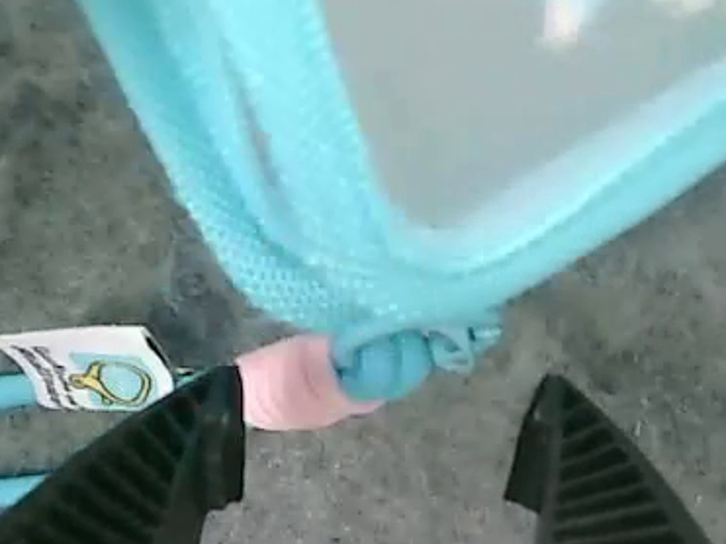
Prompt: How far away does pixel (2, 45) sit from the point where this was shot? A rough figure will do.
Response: Around 17cm.

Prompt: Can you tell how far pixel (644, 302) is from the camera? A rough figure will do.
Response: 19cm.

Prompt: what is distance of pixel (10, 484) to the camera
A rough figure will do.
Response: That's 18cm.

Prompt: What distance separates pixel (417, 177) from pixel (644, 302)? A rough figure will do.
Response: Looks like 6cm.

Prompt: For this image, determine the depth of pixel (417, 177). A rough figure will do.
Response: It's roughly 18cm from the lens.

